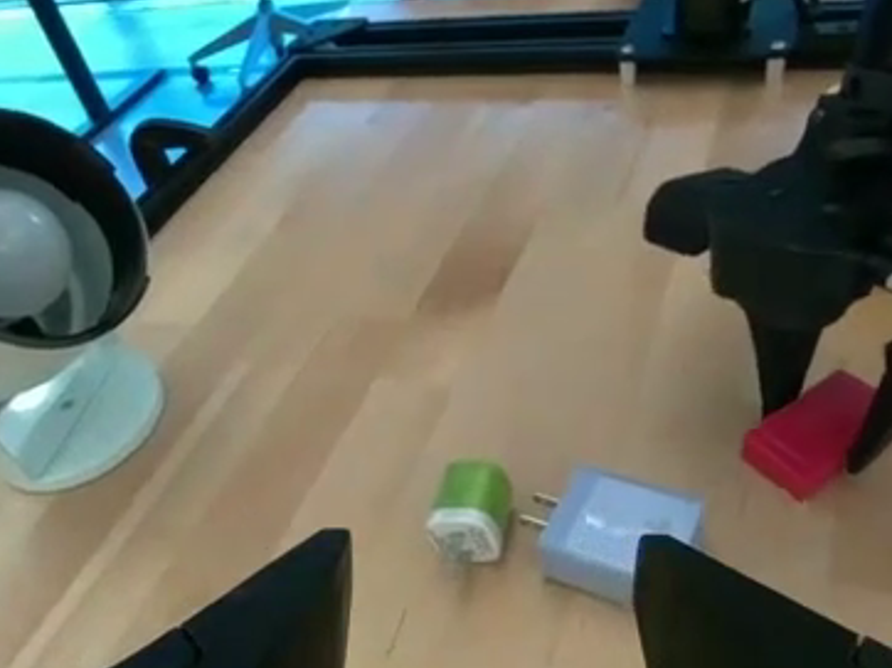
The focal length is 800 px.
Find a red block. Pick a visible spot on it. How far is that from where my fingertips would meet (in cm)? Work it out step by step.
Where the fingertips would meet: pixel (490, 567), depth: about 11.0 cm
Red block: pixel (794, 444), depth: about 33.9 cm
Forward = object depth - fingertip depth = 33.9 - 11.0 = 22.9 cm
Right of the fingertips: about 15.1 cm
Down from the fingertips: about -1.2 cm
Distance = sqrt(forward^2 + right^2 + down^2) = sqrt(22.9^2 + 15.1^2 + (-1.2)^2) = 27.5 cm
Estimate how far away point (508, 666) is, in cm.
31.5
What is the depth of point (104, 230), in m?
0.381
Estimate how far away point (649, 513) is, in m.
0.319
